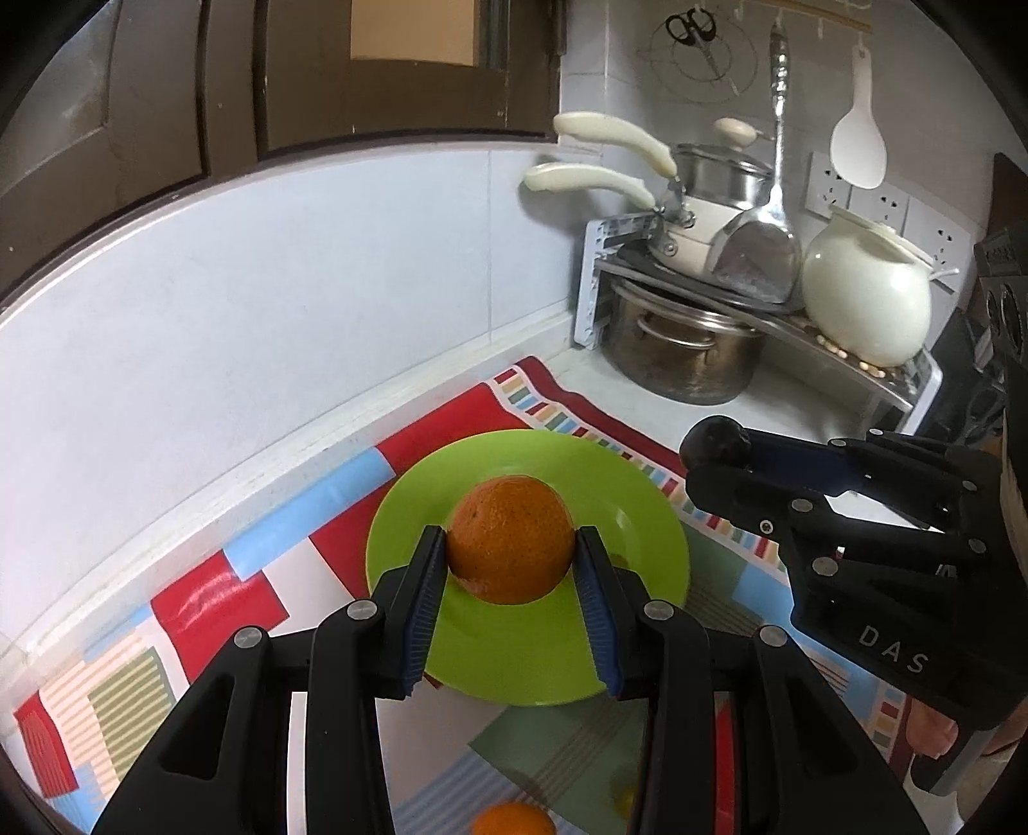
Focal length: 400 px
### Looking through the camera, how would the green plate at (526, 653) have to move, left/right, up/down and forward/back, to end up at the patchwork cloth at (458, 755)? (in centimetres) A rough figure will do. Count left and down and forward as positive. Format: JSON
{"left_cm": 4, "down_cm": 5, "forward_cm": -4}

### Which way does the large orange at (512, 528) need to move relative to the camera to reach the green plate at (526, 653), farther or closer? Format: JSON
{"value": "farther"}

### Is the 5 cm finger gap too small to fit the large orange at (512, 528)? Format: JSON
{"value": false}

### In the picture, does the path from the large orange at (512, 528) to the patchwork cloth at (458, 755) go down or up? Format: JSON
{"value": "down"}

